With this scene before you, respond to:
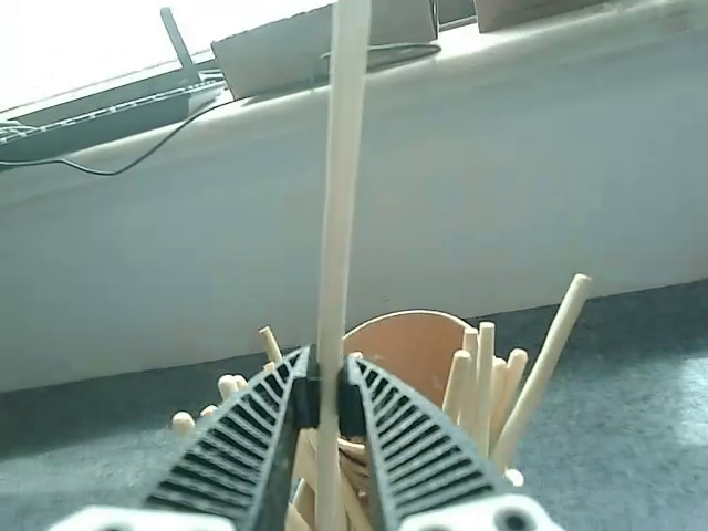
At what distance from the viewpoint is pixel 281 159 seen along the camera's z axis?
442 millimetres

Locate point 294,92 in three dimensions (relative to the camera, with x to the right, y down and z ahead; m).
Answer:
(-0.063, -0.144, 0.414)

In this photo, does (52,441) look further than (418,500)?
Yes

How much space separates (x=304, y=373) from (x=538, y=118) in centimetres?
36.1

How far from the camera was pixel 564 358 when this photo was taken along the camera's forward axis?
44.9 cm

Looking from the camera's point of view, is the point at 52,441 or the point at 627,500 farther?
the point at 52,441

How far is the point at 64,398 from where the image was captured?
61.9 centimetres

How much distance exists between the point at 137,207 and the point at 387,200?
0.241 metres

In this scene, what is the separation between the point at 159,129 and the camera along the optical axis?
444mm

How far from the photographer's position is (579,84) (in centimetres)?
39.1

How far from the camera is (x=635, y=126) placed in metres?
0.406

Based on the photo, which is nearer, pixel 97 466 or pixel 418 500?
pixel 418 500

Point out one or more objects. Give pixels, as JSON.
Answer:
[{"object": "single wooden chopstick", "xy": [342, 165]}]

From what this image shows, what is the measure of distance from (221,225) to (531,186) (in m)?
0.290

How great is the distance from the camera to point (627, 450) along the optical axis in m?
0.354

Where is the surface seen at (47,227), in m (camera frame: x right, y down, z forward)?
(-0.324, -0.039, 0.503)

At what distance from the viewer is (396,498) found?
82 millimetres
